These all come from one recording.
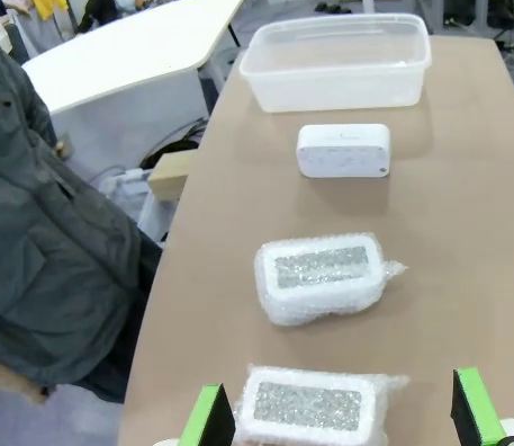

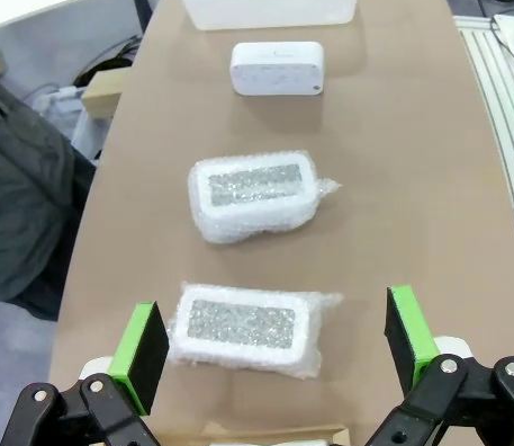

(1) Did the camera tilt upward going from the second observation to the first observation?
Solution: Yes
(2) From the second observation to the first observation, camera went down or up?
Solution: Up
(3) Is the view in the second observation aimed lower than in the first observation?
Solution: Yes
